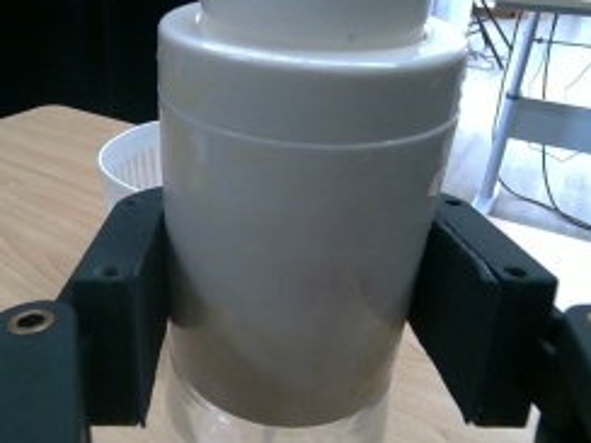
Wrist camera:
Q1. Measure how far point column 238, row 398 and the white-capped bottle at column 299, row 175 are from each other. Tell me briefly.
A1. They're about 39 millimetres apart.

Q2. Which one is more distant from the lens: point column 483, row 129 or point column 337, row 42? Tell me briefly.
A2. The farther one is point column 483, row 129.

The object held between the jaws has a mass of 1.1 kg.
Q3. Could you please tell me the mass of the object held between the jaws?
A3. 1.1 kg

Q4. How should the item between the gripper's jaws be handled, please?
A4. Keep it upright and grip it gently but firmly.

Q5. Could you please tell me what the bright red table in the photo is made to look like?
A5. The table isn't bright red; it has a light brown, wood-look surface.

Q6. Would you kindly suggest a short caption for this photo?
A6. A gripper at work over a table

